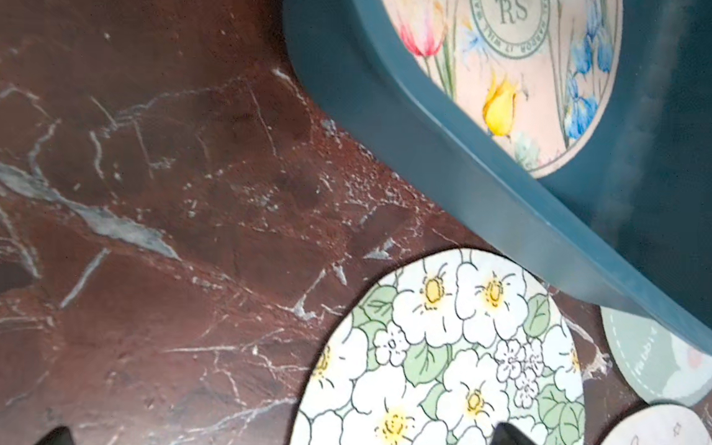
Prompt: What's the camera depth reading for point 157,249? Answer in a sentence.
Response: The distance between the lens and point 157,249 is 13.6 cm.

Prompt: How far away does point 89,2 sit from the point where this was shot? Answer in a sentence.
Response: In this image, the depth of point 89,2 is roughly 12.1 cm.

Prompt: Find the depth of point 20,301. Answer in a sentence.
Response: From the lens, point 20,301 is about 11.4 cm away.

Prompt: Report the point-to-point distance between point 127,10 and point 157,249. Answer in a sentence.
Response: The 3D distance between point 127,10 and point 157,249 comes to 7.8 cm.

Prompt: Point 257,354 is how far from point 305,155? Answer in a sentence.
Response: distance from point 305,155 to point 257,354 is roughly 7.5 cm

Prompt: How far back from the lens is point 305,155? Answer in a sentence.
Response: Judging by eye, point 305,155 is 16.7 cm from the camera.

